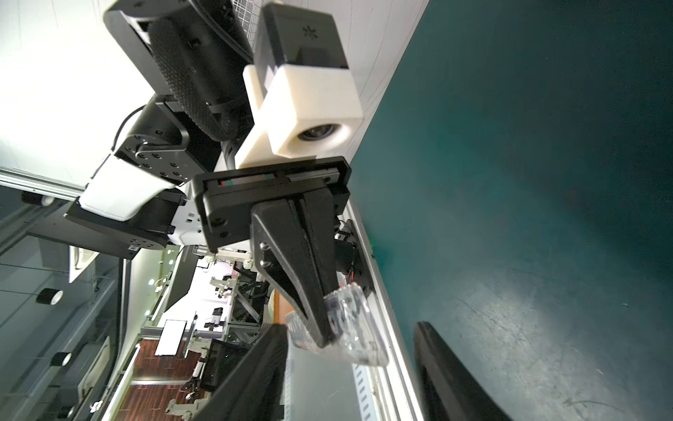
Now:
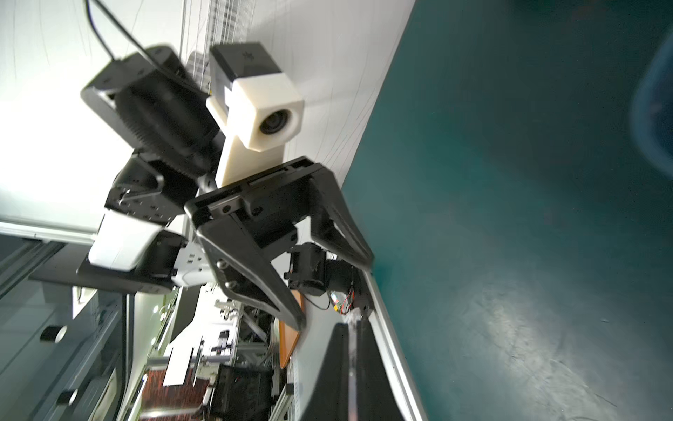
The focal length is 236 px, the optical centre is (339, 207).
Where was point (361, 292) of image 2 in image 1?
[361, 272]
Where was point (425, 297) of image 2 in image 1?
[428, 279]
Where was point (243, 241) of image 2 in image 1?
moved
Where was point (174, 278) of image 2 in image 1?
[170, 236]
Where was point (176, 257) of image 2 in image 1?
[174, 214]
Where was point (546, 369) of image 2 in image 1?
[556, 353]
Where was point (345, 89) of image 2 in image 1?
[359, 67]
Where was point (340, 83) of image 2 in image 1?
[354, 59]
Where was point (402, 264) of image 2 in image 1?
[407, 246]
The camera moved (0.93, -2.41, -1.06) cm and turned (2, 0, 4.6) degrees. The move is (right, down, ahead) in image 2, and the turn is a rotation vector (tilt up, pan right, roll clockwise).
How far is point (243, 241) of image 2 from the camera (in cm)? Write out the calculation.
Same point in image 1: it moved, so can't triangulate
Depth by eye ~ 14.8 cm
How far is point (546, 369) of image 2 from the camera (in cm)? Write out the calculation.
Same point in image 1: (556, 353)
Lens distortion: small, but non-square pixels can throw off triangulation
Depth by eye ~ 19.3 cm
